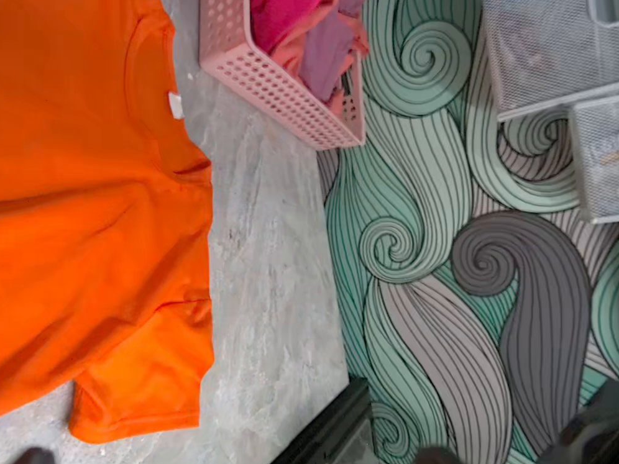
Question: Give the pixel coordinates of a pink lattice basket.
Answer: (278, 97)

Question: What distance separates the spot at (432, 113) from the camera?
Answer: 74.8 cm

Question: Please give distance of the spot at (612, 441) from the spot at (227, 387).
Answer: 33.3 cm

